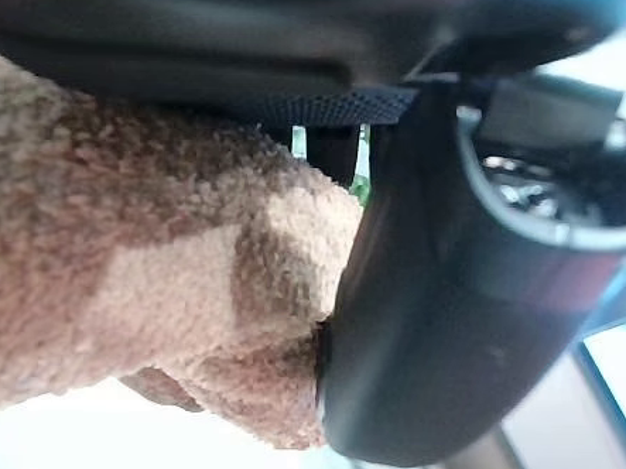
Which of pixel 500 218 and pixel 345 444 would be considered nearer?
pixel 500 218

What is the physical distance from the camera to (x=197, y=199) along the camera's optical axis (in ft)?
0.238

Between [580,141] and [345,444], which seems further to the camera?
[345,444]

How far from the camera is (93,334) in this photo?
0.066m

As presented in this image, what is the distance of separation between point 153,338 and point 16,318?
0.80 inches

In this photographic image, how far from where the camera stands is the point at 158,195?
0.216 feet

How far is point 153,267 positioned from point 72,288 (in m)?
0.012

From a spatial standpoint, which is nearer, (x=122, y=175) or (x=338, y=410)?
(x=122, y=175)

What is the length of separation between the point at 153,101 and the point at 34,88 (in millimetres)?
16

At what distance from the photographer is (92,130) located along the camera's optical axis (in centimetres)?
6.0

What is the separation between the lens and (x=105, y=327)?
0.066 metres

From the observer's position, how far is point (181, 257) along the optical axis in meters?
0.068

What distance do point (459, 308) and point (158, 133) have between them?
0.168 feet

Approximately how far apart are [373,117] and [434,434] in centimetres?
5.7

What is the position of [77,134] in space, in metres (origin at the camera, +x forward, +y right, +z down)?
(0.059, -0.033, -0.014)

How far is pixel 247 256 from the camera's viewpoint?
0.075 meters

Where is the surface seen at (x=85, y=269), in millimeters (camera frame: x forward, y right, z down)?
(60, -32, 5)

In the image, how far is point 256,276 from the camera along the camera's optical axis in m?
0.076

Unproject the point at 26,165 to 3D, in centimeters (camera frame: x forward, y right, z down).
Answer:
(5.6, -3.8, -0.9)

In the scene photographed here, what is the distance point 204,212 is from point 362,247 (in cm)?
2.8

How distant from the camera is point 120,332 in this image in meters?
0.068
